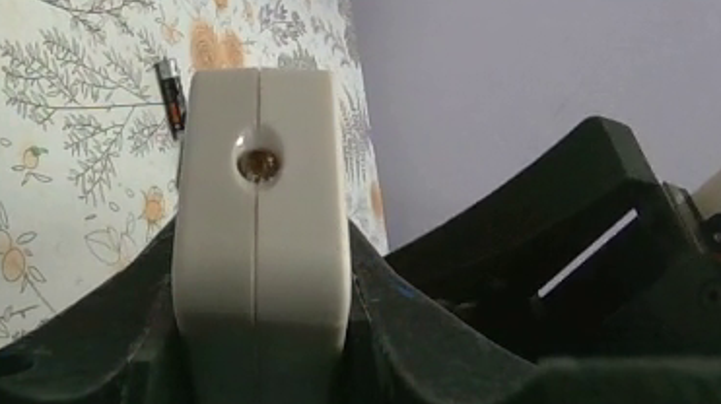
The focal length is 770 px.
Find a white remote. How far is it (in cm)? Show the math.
Pixel: (263, 243)
Edges: (173, 301), (350, 301)
Span in pixels = 350 - 173 = 177 px
Real span: about 1.9 cm
Distance from the camera = focal length * real span / span in pixels = 770 * 1.9 / 177 = 8.3 cm
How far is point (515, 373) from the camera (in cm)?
7.4
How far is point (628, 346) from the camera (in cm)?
16.5
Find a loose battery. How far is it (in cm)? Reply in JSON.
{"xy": [170, 94], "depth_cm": 39.9}
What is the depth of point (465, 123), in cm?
81.4
